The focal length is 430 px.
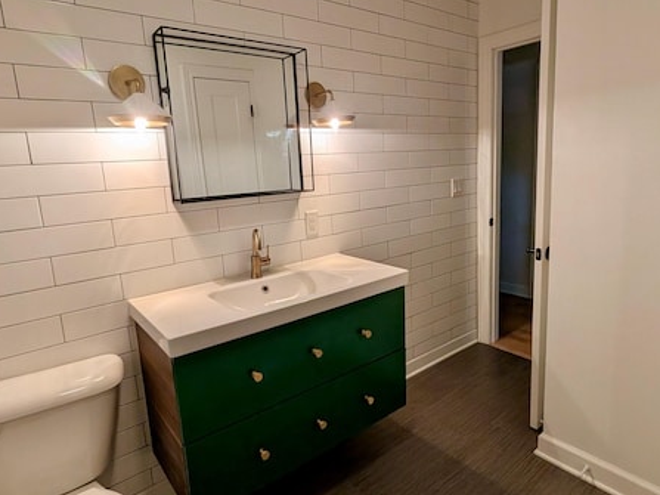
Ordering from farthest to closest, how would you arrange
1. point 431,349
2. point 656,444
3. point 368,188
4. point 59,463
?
1. point 431,349
2. point 368,188
3. point 656,444
4. point 59,463

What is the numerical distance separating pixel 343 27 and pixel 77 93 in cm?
132

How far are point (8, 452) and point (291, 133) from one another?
1587mm

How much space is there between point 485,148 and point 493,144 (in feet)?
0.20

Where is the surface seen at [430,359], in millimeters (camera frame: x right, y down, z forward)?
(683, 766, 2934)

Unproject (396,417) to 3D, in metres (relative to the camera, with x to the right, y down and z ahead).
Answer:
(0.37, 0.95, 2.40)

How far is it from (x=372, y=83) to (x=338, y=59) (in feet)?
0.83

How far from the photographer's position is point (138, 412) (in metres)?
1.72

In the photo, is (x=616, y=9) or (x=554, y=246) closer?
(x=616, y=9)

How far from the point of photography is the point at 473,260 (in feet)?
10.2

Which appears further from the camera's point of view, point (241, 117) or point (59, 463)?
point (241, 117)

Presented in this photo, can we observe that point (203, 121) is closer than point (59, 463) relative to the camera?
No

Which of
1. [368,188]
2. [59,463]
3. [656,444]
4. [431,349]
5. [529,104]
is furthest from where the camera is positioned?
[529,104]

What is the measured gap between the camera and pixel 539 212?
6.61 feet

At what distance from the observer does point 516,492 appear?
185cm

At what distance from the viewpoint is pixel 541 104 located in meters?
1.92

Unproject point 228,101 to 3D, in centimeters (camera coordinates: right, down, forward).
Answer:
(-44, -62, 183)

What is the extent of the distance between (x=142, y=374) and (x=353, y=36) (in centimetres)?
190

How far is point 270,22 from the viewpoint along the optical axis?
193 cm

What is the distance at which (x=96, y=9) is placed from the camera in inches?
58.7

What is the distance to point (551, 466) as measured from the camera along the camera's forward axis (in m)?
2.00

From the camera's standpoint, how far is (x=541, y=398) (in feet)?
7.13

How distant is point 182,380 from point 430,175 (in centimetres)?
197
